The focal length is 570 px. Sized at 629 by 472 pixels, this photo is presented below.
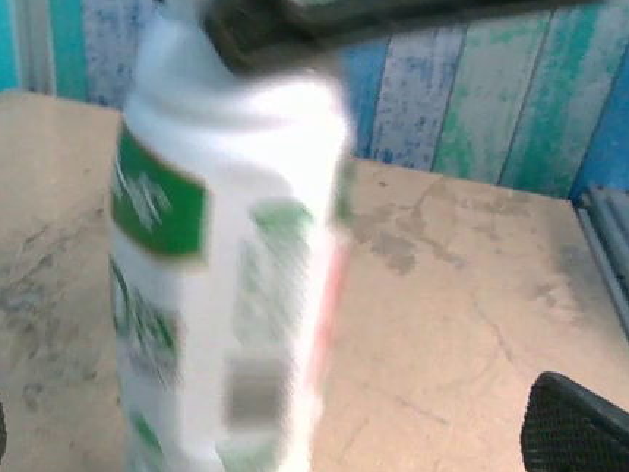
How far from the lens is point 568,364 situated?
15.92 inches

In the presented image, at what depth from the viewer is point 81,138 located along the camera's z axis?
0.61m

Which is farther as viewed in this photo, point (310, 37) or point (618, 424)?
point (310, 37)

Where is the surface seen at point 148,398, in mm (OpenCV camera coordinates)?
(-46, 45, 158)

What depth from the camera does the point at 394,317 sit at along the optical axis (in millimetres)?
420

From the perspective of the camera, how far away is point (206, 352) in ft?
0.47

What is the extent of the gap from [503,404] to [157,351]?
0.902 ft

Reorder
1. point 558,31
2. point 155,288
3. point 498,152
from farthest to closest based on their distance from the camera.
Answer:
point 498,152 → point 558,31 → point 155,288

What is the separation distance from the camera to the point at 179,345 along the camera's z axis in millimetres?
142

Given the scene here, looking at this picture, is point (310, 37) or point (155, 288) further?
point (155, 288)

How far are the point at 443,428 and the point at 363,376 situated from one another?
0.06 meters

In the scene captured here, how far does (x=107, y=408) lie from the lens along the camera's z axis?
12.20 inches

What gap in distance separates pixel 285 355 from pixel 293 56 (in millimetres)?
77

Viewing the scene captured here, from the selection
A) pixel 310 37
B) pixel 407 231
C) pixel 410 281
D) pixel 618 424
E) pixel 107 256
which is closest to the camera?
pixel 618 424

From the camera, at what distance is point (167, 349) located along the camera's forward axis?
0.14 metres

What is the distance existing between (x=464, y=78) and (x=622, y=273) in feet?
0.88

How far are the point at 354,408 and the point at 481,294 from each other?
0.564 ft

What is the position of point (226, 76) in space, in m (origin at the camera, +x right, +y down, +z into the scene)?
(-0.018, -0.033, 0.114)

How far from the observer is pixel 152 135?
0.12 m

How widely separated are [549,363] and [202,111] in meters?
0.36

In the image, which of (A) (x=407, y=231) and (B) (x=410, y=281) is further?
(A) (x=407, y=231)

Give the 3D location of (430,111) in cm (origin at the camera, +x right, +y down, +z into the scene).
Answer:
(13.7, -14.8, 68.8)

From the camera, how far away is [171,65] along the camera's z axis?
4.58 inches
